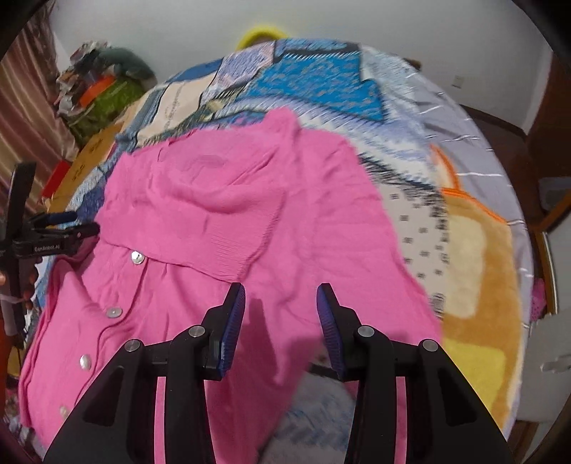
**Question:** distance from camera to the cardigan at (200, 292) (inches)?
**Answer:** 6.2 in.

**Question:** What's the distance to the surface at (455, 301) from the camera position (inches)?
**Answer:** 6.4 in.

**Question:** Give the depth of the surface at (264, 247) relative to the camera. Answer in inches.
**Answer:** 6.6 in.

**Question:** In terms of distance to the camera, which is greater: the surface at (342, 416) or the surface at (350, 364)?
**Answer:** The surface at (342, 416).

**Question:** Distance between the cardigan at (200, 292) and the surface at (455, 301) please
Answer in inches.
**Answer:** 9.4 in.

